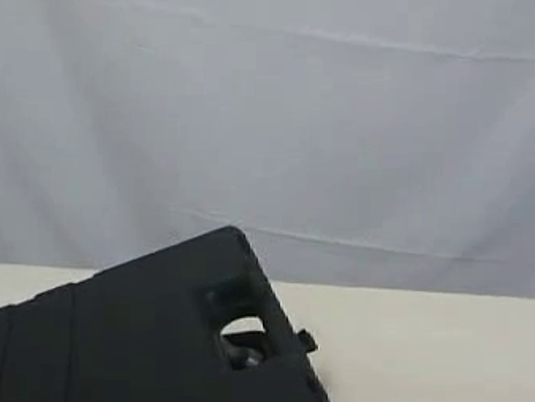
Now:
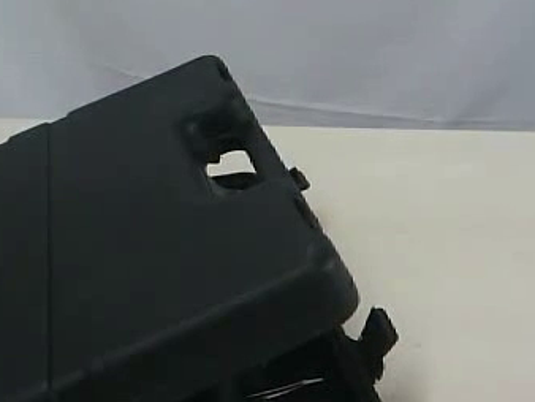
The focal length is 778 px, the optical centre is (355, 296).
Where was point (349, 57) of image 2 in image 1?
[357, 220]
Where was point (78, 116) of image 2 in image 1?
[104, 278]
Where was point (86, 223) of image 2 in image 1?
[104, 389]
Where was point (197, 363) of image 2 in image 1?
out of view
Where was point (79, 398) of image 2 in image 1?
out of view
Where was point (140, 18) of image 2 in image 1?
[164, 178]
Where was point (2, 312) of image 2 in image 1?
out of view
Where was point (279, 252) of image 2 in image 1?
out of view
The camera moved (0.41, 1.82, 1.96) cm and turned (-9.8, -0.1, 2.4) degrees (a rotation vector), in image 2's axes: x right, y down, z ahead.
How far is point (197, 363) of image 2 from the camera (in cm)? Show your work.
Match in image 1: out of view, so can't triangulate
Depth by eye ≈ 29.1 cm
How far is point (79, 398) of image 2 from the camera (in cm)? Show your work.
Match in image 1: out of view, so can't triangulate
Depth by eye ≈ 28.2 cm
